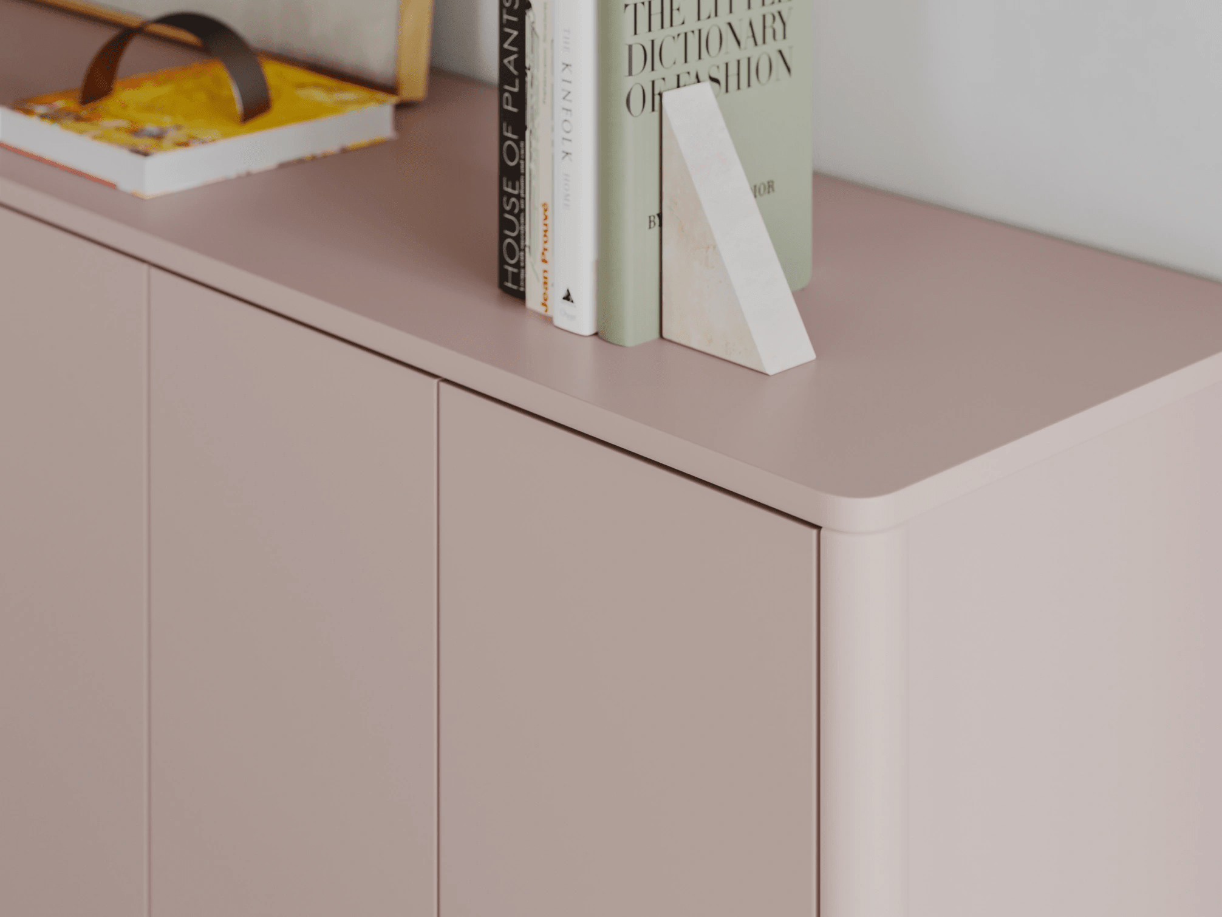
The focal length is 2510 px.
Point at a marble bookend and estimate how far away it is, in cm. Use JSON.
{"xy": [719, 247], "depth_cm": 136.8}
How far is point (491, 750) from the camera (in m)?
1.454
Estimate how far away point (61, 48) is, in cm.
199.1
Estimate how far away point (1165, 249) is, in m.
1.511
